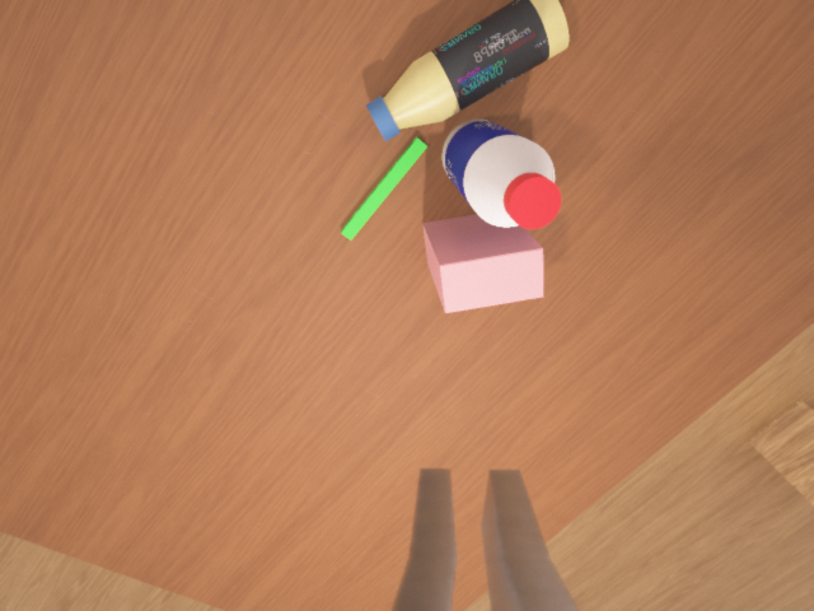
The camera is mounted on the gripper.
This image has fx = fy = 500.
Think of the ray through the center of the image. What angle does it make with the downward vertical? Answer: 27 degrees
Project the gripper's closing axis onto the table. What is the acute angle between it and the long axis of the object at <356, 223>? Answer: 50 degrees
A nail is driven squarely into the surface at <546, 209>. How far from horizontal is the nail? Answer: 90 degrees
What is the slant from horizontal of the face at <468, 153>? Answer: 90 degrees
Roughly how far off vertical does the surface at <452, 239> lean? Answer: 0 degrees
